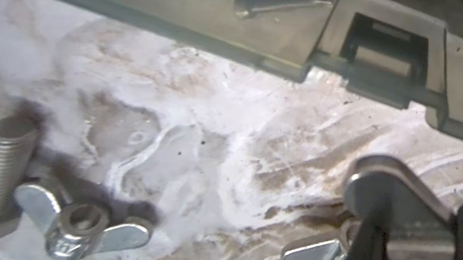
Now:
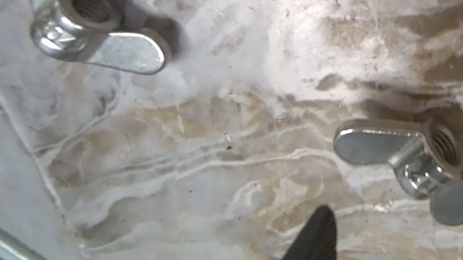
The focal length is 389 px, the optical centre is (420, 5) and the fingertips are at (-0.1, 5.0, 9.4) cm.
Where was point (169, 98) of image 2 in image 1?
[161, 251]
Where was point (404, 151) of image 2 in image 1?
[330, 252]
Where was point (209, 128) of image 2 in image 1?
out of view
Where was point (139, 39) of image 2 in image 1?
[126, 227]
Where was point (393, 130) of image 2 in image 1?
[321, 238]
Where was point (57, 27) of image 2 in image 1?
[65, 243]
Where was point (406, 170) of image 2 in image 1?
out of view
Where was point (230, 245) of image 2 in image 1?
out of view
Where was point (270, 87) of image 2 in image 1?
[232, 225]
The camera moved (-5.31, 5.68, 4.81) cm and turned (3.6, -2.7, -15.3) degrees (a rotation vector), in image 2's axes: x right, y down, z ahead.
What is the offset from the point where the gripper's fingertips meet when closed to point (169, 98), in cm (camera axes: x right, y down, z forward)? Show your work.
Match in image 1: (161, 251)
Lens distortion: small, but non-square pixels can throw off triangulation
Depth ≈ 14.4 cm
Right of the camera ≈ -9.3 cm
Down from the camera ≈ 3.2 cm
Offset = (right, down, depth) - fingertips = (-9.3, 3.2, 14.4) - (-0.1, 5.0, 9.4) = (-9.2, -1.8, 5.0) cm
Between the fingers? no
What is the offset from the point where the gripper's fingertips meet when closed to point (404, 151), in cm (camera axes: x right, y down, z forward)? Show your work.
Match in image 1: (330, 252)
Lens distortion: small
Corrected for the turn = (330, 252) rotated by (-3.6, 2.7, 15.3) degrees = (279, 252)
Shift in x = 279 - 404 = -125 px
Pixels from centre = 279 - 420 = -141 px
Depth = (focal length × move right - pixels from centre × move ahead) / shift = (389 × (-5.31) - (-141) × 4.81) / (-125) = (-2065.59 - (-678.21)) / (-125) = -1387.38 / (-125) = 11.1 cm
Right of the camera ≈ -0.5 cm
Down from the camera ≈ 3.9 cm
Offset = (right, down, depth) - fingertips = (-0.5, 3.9, 11.1) - (-0.1, 5.0, 9.4) = (-0.4, -1.1, 1.7) cm
Between the fingers? no
